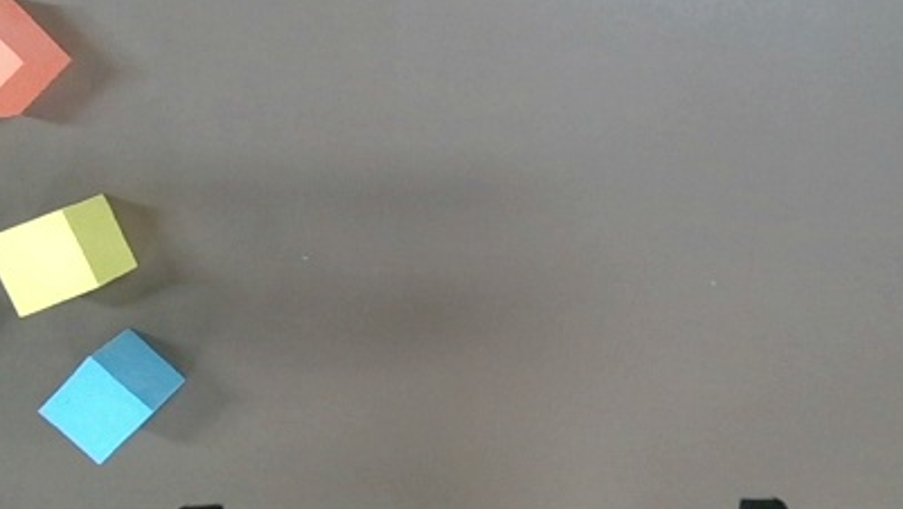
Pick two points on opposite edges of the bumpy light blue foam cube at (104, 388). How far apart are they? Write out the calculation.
Physical size ≈ 6.0 cm
Edge pixels: (81, 364), (141, 425)
Size in pixels = √((141 - 81)² + (425 - 364)²) = 86 px
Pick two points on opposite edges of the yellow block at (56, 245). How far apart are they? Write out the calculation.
Physical size ≈ 5.8 cm
Edge pixels: (45, 216), (76, 296)
Size in pixels = √((76 - 45)² + (296 - 216)²) = 86 px
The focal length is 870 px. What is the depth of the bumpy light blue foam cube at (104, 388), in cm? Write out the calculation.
Distance = focal length · physical size / size in pixels = 870 · 6.0 / 86 = 60.7 cm
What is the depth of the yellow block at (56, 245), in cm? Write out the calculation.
Distance = focal length · physical size / size in pixels = 870 · 5.8 / 86 = 58.7 cm
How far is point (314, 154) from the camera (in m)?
0.641
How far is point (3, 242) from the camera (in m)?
0.587
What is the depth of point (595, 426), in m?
0.677
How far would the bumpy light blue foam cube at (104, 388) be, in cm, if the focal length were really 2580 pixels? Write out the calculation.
Distance = focal length · physical size / size in pixels = 2580 · 6.0 / 86 = 180.0 cm
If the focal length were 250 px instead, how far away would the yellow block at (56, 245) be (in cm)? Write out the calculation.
Distance = focal length · physical size / size in pixels = 250 · 5.8 / 86 = 16.9 cm
